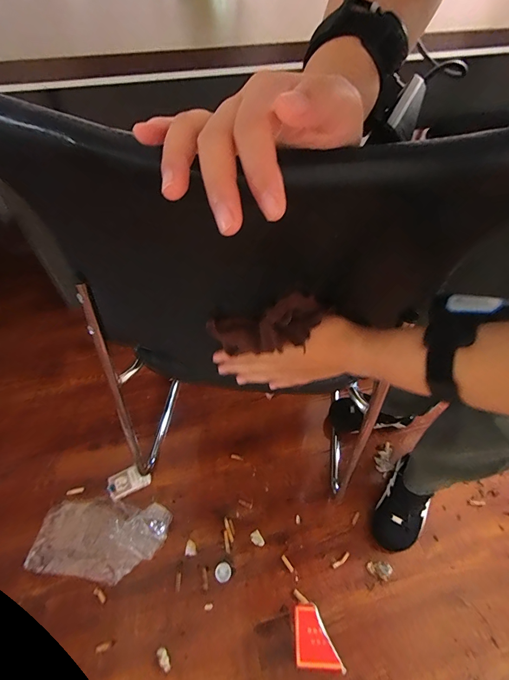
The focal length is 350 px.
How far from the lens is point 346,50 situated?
0.239m

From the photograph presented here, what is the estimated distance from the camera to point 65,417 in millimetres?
952

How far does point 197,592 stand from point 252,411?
42.0 centimetres

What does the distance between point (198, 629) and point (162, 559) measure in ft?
0.476

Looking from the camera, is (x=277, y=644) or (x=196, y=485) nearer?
(x=277, y=644)

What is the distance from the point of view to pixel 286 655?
2.207 ft

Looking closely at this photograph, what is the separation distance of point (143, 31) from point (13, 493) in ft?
4.019

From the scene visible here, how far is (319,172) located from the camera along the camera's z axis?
0.677 ft

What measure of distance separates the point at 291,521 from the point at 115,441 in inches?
18.87

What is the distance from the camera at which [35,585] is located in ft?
2.366

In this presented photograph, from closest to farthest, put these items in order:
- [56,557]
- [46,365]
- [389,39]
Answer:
1. [389,39]
2. [56,557]
3. [46,365]

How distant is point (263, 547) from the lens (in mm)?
770

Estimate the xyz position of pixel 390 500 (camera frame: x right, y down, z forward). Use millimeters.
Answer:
(300, 355, 782)

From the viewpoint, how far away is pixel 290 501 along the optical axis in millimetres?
831

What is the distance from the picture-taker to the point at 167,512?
78.0 centimetres

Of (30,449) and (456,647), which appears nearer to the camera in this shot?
(456,647)

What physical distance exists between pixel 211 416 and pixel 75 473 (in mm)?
356

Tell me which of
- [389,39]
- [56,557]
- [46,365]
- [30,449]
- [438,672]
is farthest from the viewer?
[46,365]

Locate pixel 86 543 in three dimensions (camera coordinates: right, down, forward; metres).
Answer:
(-0.358, 0.434, 0.755)

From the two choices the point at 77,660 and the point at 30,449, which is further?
the point at 30,449

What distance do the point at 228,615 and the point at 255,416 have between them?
1.419 ft

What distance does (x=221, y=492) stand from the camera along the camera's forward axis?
0.839 metres

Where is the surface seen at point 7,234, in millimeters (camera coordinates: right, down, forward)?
(-1202, -512, 1720)
